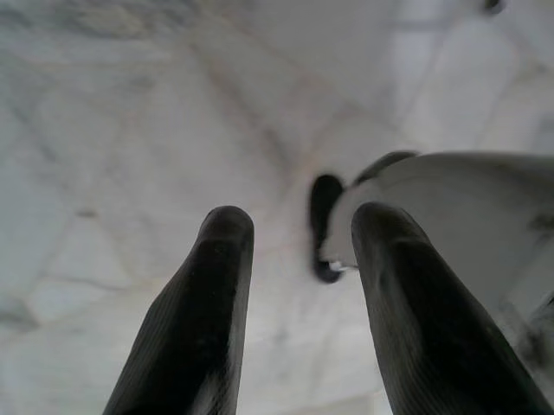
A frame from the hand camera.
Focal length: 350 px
The distance of the surface at column 77, row 199 from the surface at column 330, row 298 is about 0.484 metres.
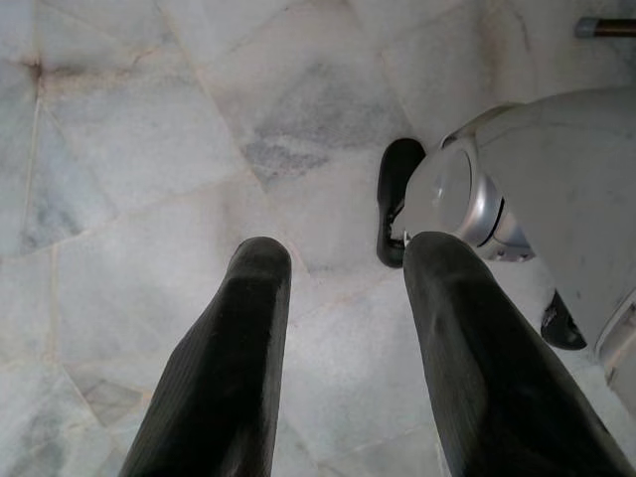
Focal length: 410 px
The distance of the surface at column 351, row 29 from the surface at column 315, row 383 is about 0.539 metres.
